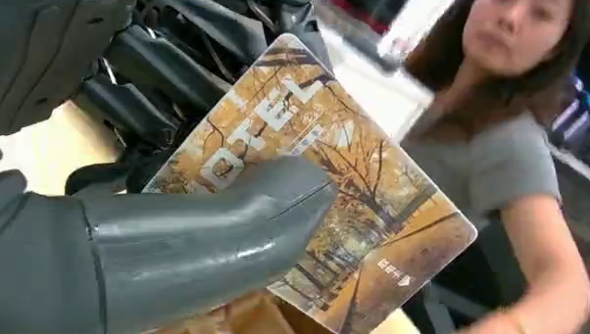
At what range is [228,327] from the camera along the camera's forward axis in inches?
10.45

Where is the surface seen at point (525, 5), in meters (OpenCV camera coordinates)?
(0.318, -0.223, 0.578)

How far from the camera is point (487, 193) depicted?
0.591 m

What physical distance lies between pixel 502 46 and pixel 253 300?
1.764 ft

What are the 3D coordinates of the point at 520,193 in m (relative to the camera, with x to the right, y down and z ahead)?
(0.302, 0.036, 0.556)

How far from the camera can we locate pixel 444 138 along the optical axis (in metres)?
0.652

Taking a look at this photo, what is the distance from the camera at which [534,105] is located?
2.020 ft

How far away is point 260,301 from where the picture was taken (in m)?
0.261

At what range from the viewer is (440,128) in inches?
26.05

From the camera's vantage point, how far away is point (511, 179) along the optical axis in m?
0.571

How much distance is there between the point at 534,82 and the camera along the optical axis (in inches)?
24.24

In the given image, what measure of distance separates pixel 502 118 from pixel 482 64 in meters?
0.085

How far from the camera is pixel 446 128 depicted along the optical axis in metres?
0.657

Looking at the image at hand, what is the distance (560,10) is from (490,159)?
0.220 metres

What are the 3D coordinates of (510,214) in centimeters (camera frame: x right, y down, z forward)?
(29.0, 6.5, 56.0)
